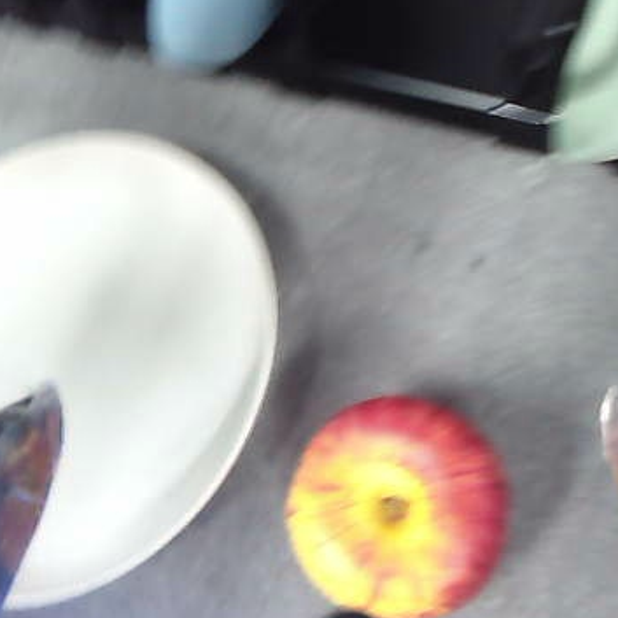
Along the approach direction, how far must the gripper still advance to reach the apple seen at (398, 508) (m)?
Approximately 0.080 metres
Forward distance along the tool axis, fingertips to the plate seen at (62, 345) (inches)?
Approximately 7.8 inches
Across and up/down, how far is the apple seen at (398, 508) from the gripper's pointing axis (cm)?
Right 1.8 centimetres, then down 8.5 centimetres
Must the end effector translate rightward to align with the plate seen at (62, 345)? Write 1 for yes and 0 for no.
0
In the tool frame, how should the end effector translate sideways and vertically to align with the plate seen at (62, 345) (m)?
Left 0.123 metres, then down 0.092 metres
